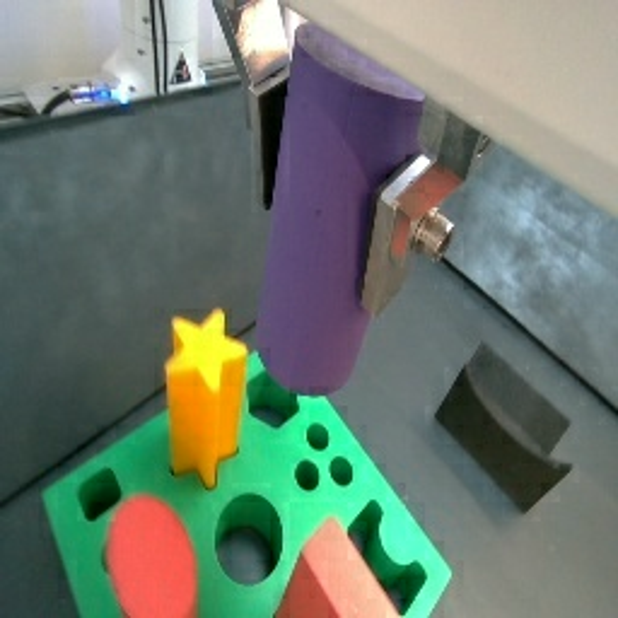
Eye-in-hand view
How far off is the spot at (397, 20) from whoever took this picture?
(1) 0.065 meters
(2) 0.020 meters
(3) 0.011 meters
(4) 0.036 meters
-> 1
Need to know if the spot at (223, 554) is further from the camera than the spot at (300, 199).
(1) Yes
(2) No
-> 1
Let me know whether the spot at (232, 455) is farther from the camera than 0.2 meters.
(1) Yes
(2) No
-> 1
